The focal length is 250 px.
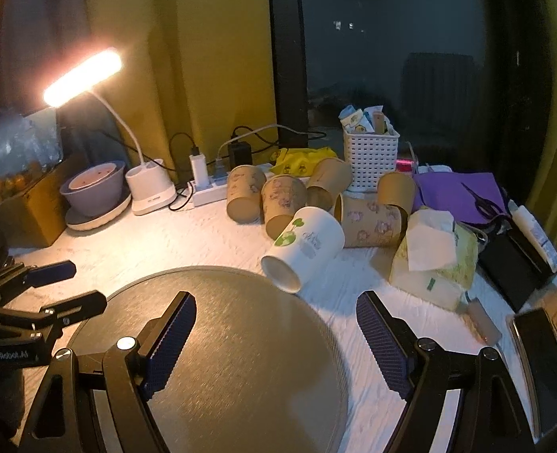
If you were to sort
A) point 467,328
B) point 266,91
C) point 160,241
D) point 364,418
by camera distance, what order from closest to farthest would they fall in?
point 364,418 < point 467,328 < point 160,241 < point 266,91

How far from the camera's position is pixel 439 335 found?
0.194 metres

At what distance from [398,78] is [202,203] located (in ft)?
1.919

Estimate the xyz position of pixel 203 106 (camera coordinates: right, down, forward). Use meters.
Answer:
(-0.145, -0.232, 0.420)

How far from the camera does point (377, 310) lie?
0.094 meters

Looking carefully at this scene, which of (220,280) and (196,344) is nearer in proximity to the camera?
(196,344)

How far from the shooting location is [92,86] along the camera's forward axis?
0.252 m

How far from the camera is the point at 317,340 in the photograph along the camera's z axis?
0.214m

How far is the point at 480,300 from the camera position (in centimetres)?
21.1

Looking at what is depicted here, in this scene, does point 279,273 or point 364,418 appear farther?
point 279,273

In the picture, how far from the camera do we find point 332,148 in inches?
19.85

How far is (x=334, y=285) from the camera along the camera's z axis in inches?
10.77

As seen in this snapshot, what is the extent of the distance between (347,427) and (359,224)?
220 mm

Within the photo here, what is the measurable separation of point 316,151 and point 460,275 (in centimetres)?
34.9

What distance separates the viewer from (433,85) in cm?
54.0

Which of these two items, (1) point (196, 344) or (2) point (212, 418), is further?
(1) point (196, 344)

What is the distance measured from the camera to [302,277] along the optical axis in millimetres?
239

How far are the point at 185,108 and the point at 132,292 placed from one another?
356 mm

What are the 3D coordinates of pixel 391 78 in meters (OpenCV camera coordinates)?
(0.295, -0.386, 0.507)

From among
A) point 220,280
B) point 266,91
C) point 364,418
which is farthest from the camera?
point 266,91

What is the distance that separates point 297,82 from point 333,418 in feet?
1.815

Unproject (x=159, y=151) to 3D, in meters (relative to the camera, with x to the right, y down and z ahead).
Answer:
(-0.249, -0.156, 0.455)

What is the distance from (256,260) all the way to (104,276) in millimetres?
237
